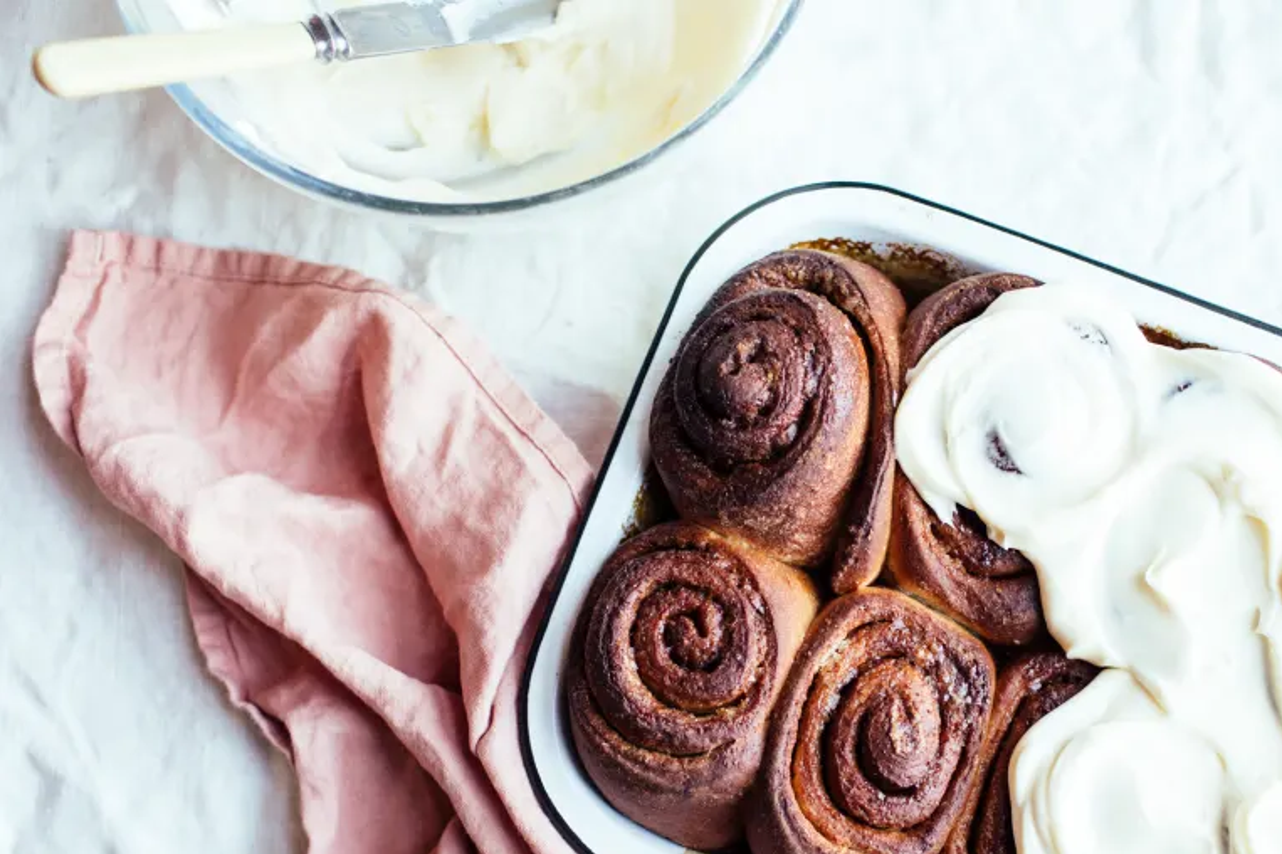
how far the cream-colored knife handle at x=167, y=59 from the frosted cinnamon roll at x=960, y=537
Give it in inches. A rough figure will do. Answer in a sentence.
The cream-colored knife handle at x=167, y=59 and the frosted cinnamon roll at x=960, y=537 sit about 12in from each other.
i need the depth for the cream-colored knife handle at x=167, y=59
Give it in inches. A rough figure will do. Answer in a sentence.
From the lens, the cream-colored knife handle at x=167, y=59 is about 28in away.
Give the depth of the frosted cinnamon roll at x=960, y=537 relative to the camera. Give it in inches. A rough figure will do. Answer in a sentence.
The z-distance from the camera to the frosted cinnamon roll at x=960, y=537 is 29in.
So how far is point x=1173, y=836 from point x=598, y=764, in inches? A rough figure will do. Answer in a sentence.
The Euclidean distance from point x=1173, y=836 to point x=598, y=764 measures 7in.
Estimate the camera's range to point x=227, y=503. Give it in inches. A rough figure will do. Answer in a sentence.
Looking through the camera, point x=227, y=503 is about 32in away.
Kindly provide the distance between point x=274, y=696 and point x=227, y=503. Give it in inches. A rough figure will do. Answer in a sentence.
The estimated distance from point x=227, y=503 to point x=274, y=696 is 3in.
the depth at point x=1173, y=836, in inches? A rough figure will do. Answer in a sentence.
Point x=1173, y=836 sits 28in from the camera.
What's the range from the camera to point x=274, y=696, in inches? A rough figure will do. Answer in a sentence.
Seen from the camera, point x=274, y=696 lies at a depth of 33in.
